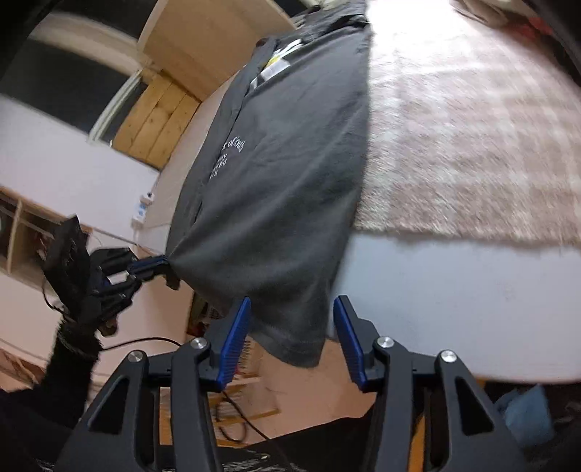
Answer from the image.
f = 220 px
Depth estimate for pixel (140, 252), please.
72.9 cm
Determine the distance from pixel (161, 336) to pixel (460, 220).
102.3 cm
I want to know how far pixel (254, 368) is from the camera.
113.0 cm
Say which is nearer to the lens: pixel (161, 336) or pixel (184, 360).
Pixel (184, 360)
What is the distance between the camera and pixel (460, 220)?
10.0 cm
